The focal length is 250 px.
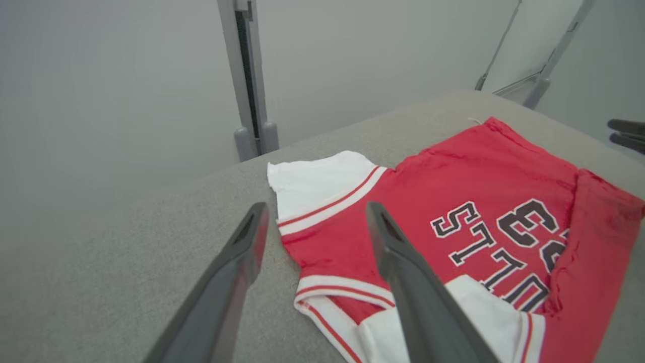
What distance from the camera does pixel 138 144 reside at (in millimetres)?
497

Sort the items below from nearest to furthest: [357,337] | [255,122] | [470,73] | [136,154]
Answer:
[357,337]
[136,154]
[255,122]
[470,73]

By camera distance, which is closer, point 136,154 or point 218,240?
point 218,240

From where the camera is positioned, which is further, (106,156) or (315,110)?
(315,110)

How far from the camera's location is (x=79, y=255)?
0.227 metres

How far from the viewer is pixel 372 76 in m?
0.747

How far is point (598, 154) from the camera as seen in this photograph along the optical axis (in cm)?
44.0

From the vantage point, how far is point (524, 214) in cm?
28.3

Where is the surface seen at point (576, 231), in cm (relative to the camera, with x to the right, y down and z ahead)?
(27.8, 4.0, 25.9)

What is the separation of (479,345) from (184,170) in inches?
26.18

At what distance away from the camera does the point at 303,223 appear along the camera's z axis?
25.0cm

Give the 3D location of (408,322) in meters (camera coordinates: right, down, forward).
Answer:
(0.023, 0.035, 0.067)

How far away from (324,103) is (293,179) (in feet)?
1.555

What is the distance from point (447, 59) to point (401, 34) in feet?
0.959

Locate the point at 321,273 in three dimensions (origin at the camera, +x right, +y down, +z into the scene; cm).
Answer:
(-0.2, 6.8, 21.4)

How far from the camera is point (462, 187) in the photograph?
31.0 cm

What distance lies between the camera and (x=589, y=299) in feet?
0.692

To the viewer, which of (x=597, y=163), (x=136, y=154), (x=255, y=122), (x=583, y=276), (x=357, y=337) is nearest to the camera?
(x=357, y=337)

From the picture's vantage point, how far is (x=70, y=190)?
0.467 m

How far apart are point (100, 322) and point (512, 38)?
132.4 cm

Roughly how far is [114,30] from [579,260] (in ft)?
2.292

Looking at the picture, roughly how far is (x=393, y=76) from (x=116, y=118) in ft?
2.465

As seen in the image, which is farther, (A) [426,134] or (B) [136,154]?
(B) [136,154]
